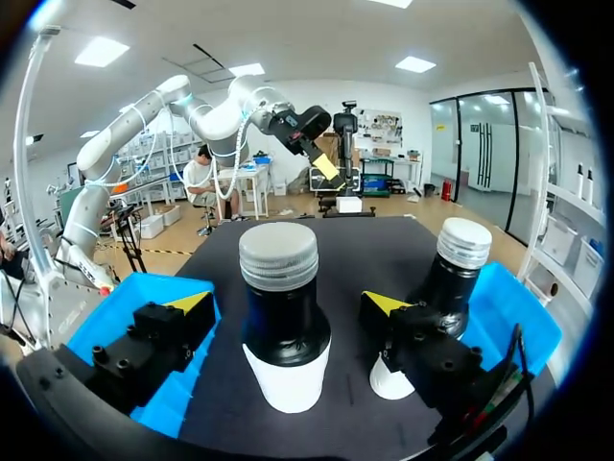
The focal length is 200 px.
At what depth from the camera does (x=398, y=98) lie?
3475mm

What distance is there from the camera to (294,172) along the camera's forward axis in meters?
4.166

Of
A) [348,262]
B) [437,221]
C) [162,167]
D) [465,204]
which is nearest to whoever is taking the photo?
[348,262]

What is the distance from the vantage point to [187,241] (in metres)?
2.259

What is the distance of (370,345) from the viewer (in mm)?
227

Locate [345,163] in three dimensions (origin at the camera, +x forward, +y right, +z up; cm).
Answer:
(236.9, 61.6, 74.7)

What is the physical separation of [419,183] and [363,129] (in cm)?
183.1

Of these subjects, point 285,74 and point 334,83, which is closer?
point 285,74

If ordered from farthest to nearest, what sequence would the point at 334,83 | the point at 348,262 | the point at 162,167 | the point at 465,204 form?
the point at 162,167
the point at 334,83
the point at 465,204
the point at 348,262

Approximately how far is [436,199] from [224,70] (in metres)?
4.783

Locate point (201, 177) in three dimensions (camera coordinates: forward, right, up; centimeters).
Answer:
(228.1, -115.9, 58.6)

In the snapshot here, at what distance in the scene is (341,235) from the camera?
1.801ft

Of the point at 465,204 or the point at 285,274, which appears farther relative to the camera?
the point at 465,204

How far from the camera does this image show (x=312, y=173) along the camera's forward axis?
356.1 centimetres

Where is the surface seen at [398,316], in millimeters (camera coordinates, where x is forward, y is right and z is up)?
(67, 41, -36)

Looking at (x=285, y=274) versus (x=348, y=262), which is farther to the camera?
(x=348, y=262)

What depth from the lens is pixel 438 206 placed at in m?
3.003

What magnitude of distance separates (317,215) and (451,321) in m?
2.810

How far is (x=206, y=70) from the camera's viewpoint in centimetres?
246.5

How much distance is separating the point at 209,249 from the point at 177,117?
4.778 metres

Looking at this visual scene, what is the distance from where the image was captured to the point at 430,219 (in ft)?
8.279

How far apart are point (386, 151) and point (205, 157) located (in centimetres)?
362.3

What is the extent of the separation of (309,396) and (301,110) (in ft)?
14.488
